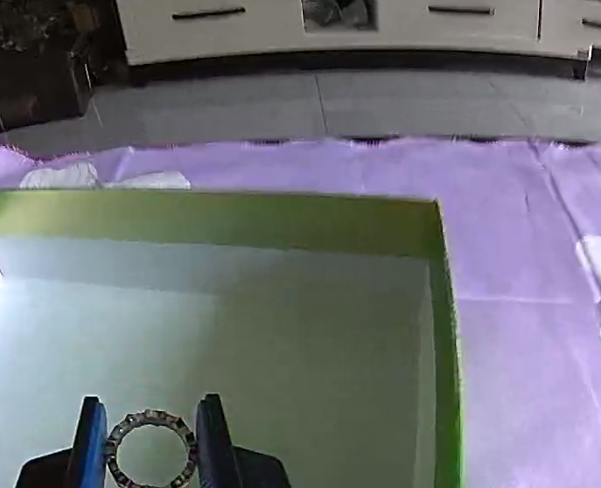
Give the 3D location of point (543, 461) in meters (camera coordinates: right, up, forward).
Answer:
(0.121, -0.096, 0.221)

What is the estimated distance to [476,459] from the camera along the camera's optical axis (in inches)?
8.86

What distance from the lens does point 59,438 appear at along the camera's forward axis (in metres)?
0.229

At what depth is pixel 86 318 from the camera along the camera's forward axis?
294 millimetres

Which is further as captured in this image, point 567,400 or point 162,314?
point 162,314

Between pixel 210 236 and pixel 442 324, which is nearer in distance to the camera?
pixel 442 324

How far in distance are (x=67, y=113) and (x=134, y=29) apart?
1.179 ft

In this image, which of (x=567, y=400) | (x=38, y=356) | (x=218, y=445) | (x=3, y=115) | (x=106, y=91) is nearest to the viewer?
(x=218, y=445)

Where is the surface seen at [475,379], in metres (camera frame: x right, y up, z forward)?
(0.093, -0.066, 0.262)

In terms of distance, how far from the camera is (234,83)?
1742 millimetres

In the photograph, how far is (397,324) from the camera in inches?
11.24

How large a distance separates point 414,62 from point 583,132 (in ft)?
2.074

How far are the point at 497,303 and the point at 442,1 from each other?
1.592 metres

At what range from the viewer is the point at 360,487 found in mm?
212

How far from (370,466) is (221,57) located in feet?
5.680

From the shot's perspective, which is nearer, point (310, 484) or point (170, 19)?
point (310, 484)

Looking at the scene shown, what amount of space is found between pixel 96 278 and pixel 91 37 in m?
1.696

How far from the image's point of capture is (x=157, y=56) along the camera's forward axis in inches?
66.71

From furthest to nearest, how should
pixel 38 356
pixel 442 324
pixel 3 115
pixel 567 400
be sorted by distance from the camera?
pixel 3 115 > pixel 38 356 > pixel 567 400 > pixel 442 324

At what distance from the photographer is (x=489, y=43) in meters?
1.704

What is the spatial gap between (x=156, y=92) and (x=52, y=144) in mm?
417

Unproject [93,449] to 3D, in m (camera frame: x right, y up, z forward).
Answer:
(-0.036, -0.037, 0.087)

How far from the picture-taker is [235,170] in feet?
1.404
